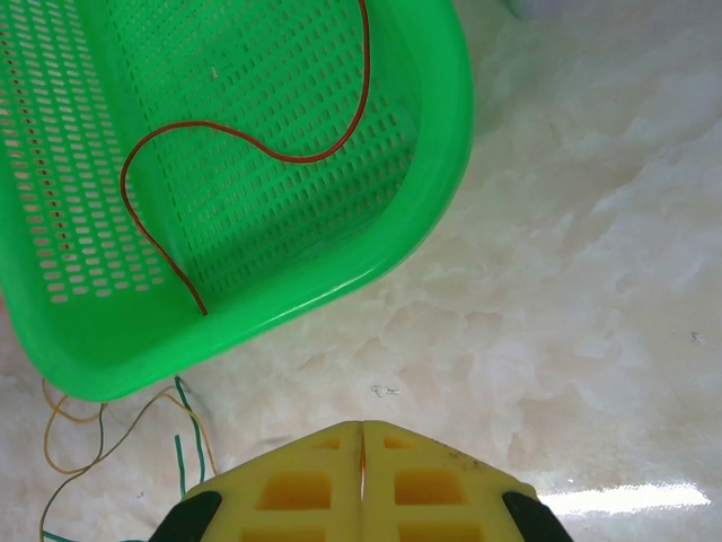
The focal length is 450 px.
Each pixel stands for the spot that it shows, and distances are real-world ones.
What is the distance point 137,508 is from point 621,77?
0.428 meters

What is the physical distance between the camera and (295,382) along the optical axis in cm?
28.0

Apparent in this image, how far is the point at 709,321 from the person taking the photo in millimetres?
189

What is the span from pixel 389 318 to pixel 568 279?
95mm

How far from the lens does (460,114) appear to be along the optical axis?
0.137m

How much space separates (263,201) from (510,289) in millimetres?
158

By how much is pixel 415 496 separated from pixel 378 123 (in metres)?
0.210

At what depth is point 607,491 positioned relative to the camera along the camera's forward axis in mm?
207

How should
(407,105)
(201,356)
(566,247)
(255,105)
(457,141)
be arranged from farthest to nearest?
(255,105)
(407,105)
(566,247)
(201,356)
(457,141)

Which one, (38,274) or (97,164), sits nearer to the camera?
(38,274)

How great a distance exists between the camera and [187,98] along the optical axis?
30.5cm

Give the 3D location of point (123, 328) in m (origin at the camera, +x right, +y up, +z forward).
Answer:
(-0.141, -0.031, 0.262)

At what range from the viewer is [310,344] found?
0.899 ft

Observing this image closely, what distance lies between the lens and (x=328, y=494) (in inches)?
2.62

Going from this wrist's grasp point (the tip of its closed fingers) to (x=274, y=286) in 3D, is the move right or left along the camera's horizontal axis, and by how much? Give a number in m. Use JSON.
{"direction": "left", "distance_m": 0.034}

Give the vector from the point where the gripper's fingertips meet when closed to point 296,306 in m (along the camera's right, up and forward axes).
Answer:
(-0.025, 0.024, 0.071)

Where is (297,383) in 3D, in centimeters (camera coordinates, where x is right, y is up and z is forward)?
(-4.0, -6.8, 27.9)

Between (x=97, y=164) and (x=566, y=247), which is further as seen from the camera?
(x=97, y=164)

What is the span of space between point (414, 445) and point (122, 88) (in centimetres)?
35.6

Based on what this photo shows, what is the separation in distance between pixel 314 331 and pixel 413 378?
0.222 ft

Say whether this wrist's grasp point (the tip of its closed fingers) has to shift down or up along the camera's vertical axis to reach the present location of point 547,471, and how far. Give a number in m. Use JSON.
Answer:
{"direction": "down", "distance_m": 0.061}

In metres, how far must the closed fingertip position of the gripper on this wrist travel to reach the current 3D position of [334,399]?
0.180

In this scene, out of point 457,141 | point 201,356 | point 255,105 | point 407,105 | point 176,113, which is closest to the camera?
point 457,141

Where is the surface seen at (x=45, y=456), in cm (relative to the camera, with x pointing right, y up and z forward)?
(-28.4, -16.3, 39.5)

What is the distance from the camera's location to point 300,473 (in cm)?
7.1

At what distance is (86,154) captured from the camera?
296 millimetres

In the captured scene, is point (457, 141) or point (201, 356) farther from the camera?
point (201, 356)
